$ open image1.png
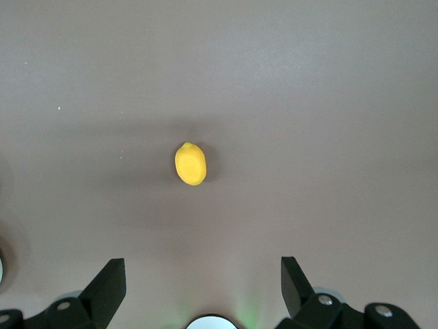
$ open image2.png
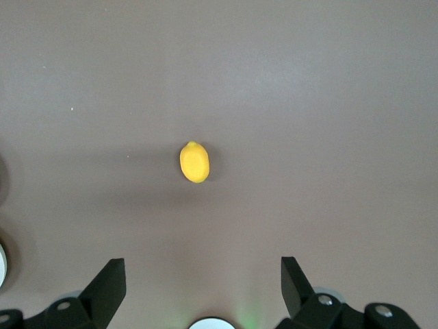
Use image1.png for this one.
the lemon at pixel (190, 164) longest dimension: 91 mm
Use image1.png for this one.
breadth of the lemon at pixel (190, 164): 62 mm
